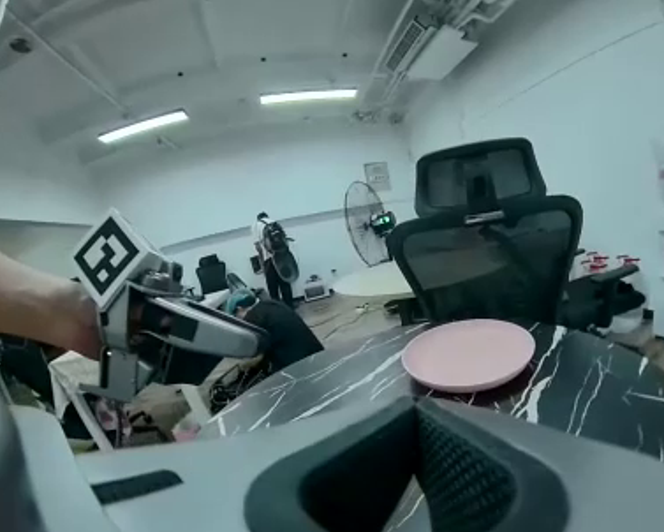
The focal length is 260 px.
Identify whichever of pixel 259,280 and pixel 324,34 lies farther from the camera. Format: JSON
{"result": "pixel 259,280"}
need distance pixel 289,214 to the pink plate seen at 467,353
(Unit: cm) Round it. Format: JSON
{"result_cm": 453}
